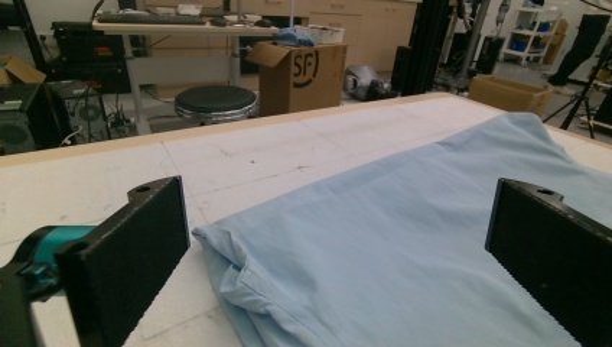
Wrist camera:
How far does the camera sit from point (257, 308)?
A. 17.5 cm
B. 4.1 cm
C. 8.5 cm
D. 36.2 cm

A

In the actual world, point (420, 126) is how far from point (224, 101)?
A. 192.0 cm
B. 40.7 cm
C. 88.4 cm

C

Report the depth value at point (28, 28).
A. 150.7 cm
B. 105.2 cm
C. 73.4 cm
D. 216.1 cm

D

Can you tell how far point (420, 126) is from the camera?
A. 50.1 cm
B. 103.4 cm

A

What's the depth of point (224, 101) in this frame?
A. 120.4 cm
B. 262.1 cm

A

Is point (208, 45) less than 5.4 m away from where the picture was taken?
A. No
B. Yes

B

